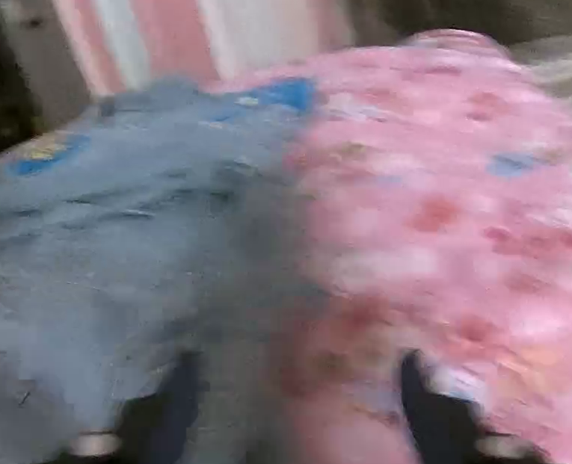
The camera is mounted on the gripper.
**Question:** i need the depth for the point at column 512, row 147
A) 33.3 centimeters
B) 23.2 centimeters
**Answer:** A) 33.3 centimeters

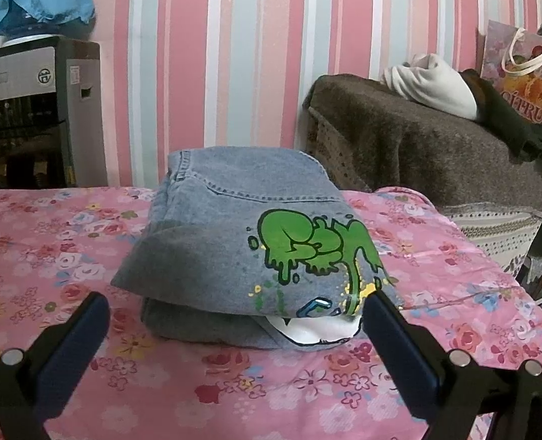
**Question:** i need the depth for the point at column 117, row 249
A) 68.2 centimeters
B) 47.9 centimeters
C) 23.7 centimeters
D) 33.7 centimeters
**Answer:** D) 33.7 centimeters

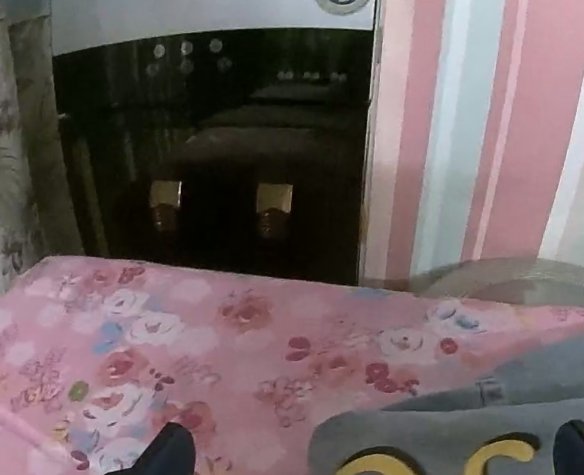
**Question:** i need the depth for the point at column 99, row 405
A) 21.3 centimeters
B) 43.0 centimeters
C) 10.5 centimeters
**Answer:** A) 21.3 centimeters

